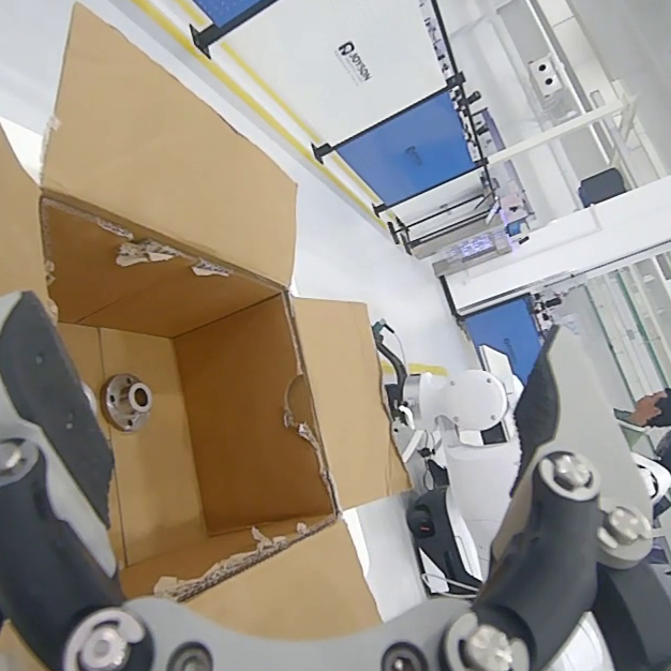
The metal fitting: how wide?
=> approx. 0.053 m
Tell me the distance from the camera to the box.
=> approx. 0.546 m
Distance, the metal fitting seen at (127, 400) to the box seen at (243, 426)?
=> approx. 0.125 m
